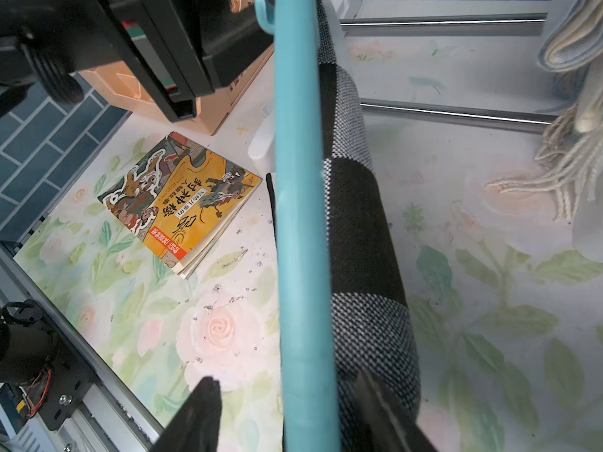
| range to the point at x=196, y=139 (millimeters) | 481 |
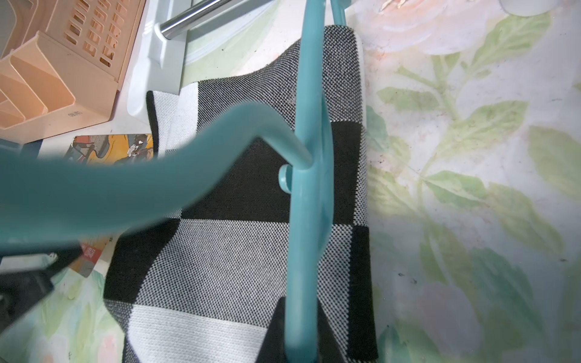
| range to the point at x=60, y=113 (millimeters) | 306 |
